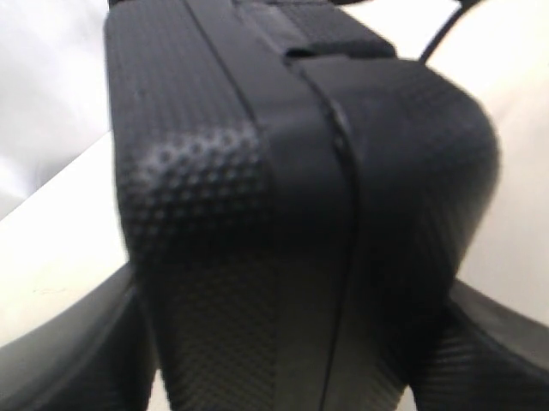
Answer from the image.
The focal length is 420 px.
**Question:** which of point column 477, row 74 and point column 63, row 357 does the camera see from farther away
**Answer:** point column 477, row 74

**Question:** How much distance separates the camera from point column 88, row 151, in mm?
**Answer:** 521

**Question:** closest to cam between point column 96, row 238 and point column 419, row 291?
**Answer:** point column 419, row 291

